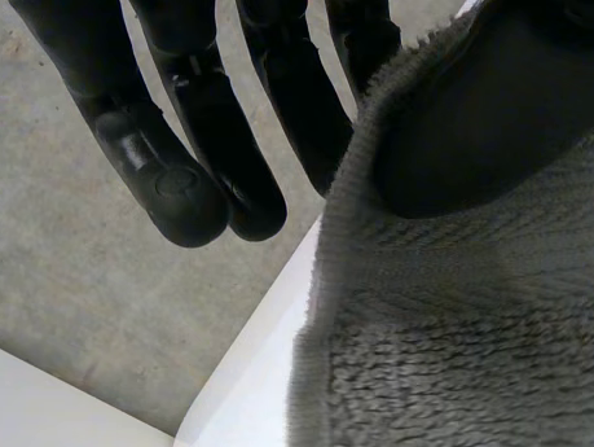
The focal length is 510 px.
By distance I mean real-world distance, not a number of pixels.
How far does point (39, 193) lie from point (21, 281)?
11.2cm

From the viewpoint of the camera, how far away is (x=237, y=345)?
65.4 cm

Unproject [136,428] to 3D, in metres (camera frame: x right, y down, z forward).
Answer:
(-0.203, 0.261, 0.649)

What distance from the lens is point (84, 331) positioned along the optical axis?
2.169ft

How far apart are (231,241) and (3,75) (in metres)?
0.32

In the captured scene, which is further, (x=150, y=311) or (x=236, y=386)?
(x=150, y=311)

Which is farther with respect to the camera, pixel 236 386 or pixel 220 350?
pixel 220 350

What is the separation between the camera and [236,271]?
0.67 meters

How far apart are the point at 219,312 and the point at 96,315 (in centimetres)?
15.3

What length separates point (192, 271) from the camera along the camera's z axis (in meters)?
0.67

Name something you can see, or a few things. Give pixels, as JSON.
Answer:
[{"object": "towel", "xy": [476, 410]}]

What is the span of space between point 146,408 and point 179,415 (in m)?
0.04

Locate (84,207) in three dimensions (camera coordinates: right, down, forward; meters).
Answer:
(-0.258, -0.018, 0.640)

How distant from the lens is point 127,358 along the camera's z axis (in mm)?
672

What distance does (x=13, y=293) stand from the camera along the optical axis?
2.120 ft

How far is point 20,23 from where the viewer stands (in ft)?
1.99

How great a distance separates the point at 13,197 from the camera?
63.0 cm
